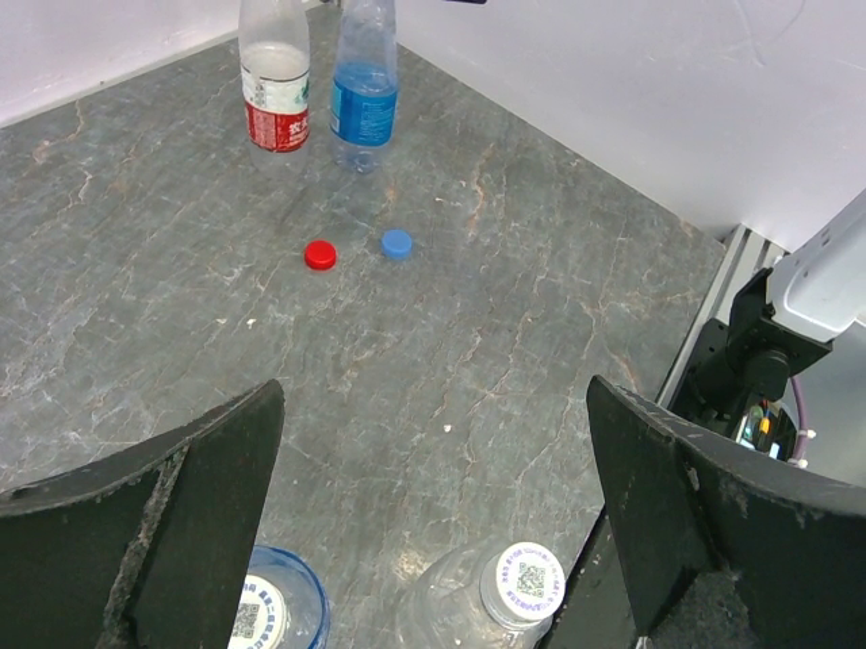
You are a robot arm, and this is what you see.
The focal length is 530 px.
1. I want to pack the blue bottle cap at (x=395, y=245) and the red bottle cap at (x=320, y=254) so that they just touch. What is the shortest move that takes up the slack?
about 2.0 in
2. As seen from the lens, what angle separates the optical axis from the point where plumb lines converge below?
about 36°
